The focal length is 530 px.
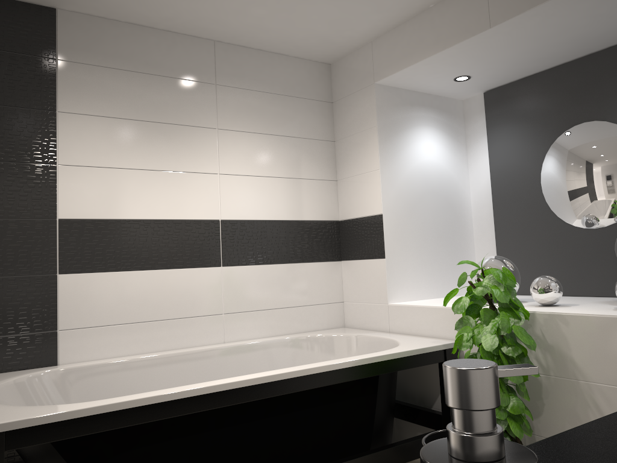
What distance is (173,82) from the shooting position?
314 centimetres

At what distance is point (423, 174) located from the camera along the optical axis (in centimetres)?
357

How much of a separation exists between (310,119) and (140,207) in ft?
4.34

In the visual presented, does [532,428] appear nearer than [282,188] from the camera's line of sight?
Yes

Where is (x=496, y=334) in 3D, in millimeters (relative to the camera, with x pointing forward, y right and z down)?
(2242, 788, 505)

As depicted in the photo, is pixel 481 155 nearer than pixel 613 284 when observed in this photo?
No

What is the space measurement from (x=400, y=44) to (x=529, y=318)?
174 centimetres

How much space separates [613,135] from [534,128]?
509 millimetres

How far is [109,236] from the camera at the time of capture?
2851 millimetres

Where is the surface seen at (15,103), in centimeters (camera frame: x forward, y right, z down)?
(267, -146, -55)

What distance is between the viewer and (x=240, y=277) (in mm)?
3251

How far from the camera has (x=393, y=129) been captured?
3.47 m

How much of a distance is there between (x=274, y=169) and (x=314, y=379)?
1.55 meters

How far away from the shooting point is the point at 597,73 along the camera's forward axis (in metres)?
3.05

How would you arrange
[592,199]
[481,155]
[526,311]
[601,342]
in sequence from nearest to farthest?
[601,342] < [526,311] < [592,199] < [481,155]

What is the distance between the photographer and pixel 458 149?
3796mm

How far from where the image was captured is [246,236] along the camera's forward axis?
330cm

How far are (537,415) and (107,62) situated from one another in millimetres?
2822

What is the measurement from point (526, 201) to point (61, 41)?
9.46 ft

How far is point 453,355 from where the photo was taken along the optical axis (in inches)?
109

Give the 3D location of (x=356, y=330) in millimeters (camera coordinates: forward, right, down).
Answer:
(3426, 307, 748)

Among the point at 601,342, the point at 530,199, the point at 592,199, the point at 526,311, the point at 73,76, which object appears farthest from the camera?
the point at 530,199

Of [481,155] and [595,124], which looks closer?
[595,124]
